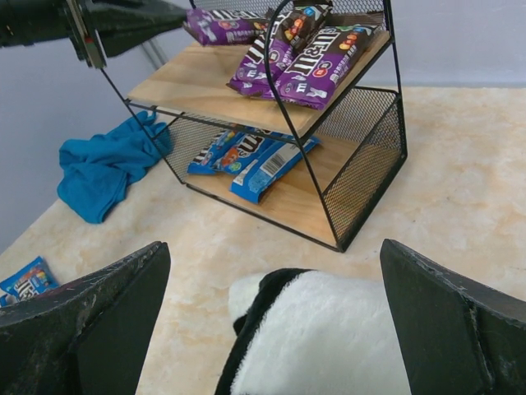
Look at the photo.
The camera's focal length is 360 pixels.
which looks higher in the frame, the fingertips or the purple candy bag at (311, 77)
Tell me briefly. The purple candy bag at (311, 77) is higher in the frame.
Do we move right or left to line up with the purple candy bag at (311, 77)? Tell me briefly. From what I can see, right.
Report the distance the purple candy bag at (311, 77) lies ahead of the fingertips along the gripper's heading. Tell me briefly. Looks like 18.1 cm.
